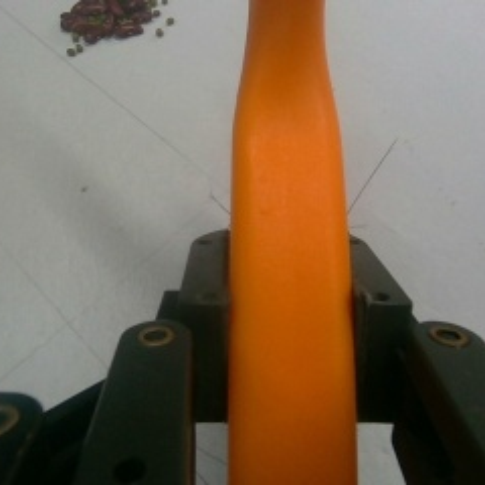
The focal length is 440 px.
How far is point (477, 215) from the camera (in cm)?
20.6
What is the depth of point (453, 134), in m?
0.229
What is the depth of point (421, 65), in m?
0.254
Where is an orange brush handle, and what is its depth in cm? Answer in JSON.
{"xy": [292, 391], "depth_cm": 7.6}
